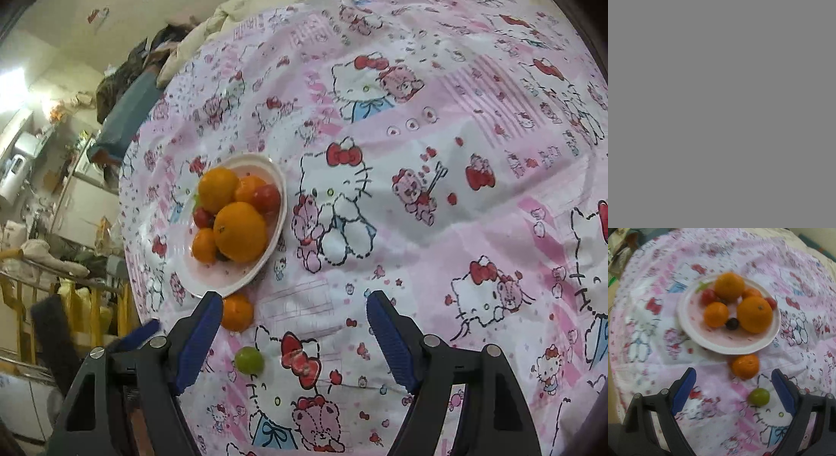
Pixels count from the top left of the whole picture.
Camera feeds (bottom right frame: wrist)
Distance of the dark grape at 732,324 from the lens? 184mm
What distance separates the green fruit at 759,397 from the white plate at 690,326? 153mm
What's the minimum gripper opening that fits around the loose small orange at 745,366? 44mm
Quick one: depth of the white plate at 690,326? 164mm
